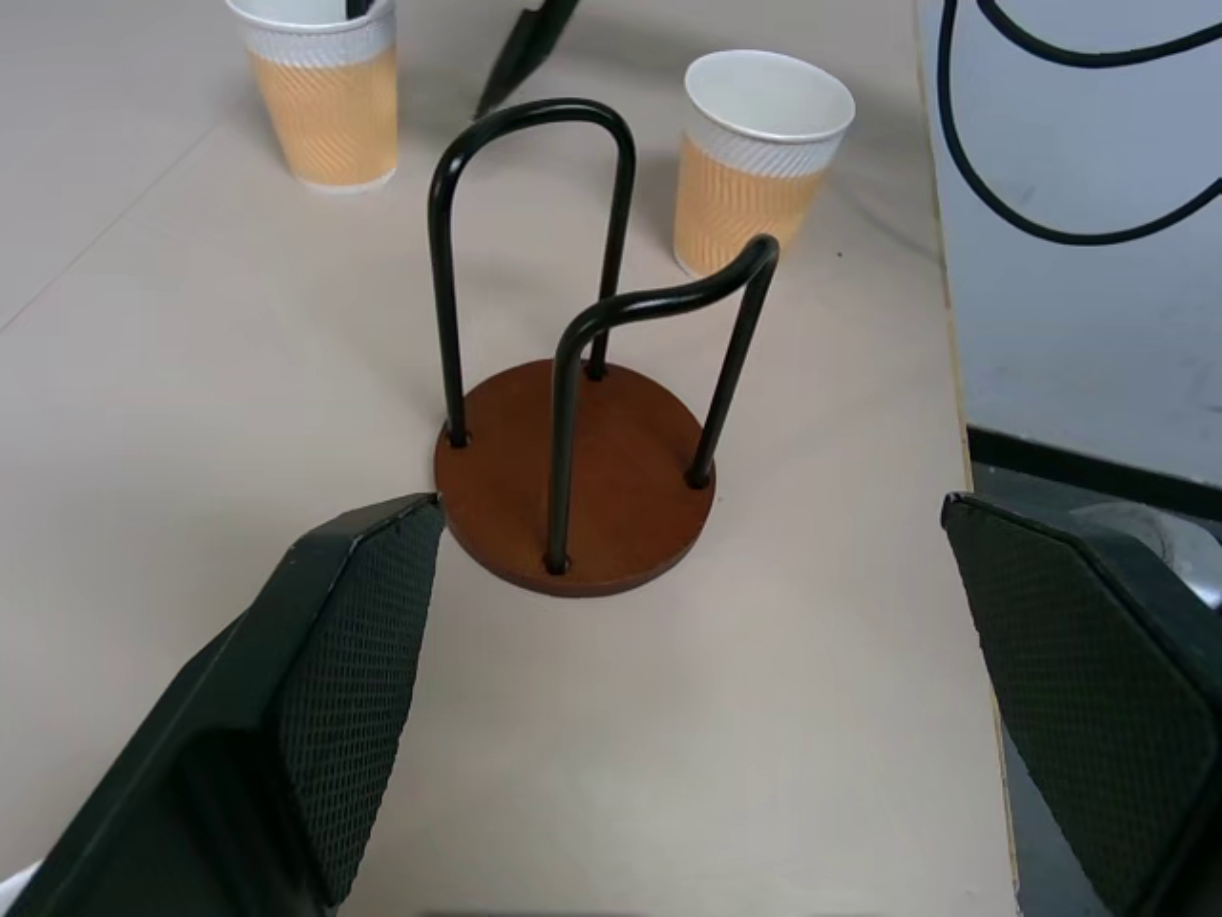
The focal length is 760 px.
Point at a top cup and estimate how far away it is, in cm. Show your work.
Pixel: (736, 157)
Opposite edges: (680, 159), (824, 169)
Apparent size = sqrt((824 - 680)**2 + (169 - 159)**2) = 144 px
Real size ~ 6.2 cm
Depth = focal length * real size / apparent size = 760 * 6.2 / 144 = 32.7 cm
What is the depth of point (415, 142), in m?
0.401
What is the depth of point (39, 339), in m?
0.300
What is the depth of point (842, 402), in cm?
32.7
